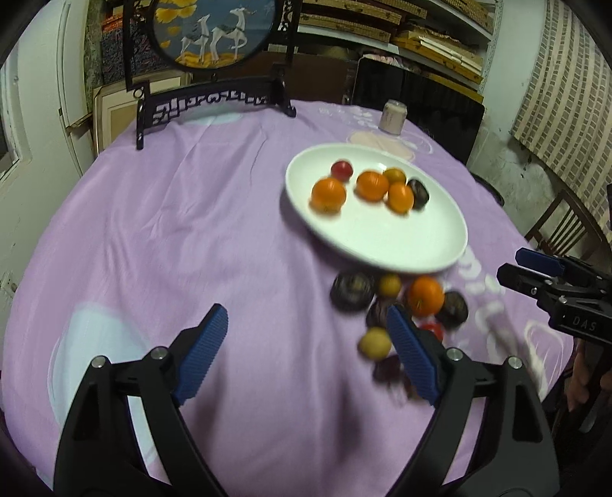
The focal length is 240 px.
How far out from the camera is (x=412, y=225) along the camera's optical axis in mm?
297

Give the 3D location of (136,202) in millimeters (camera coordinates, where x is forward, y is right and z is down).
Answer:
(256, -229, -54)

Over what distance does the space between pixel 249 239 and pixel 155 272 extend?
0.105 meters

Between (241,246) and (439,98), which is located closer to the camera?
(241,246)

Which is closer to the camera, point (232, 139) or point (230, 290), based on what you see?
point (230, 290)

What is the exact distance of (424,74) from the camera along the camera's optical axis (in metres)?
1.085

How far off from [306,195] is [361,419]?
251 millimetres

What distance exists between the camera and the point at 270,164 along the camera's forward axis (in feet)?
1.152

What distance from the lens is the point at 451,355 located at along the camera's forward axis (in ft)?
0.216

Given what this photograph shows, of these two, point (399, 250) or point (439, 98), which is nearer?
point (399, 250)

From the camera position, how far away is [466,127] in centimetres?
118.8

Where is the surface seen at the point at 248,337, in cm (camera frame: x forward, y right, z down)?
(17.3, -4.6, 7.6)

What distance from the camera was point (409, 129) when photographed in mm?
626

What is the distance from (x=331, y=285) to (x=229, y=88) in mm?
520

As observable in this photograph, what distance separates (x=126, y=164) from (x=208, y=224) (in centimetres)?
26.1

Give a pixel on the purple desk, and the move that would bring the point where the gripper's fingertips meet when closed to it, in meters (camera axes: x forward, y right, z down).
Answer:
(172, 229), offset (0.103, -0.149, -0.050)

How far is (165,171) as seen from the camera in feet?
1.020

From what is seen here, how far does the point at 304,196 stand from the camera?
28.8 cm
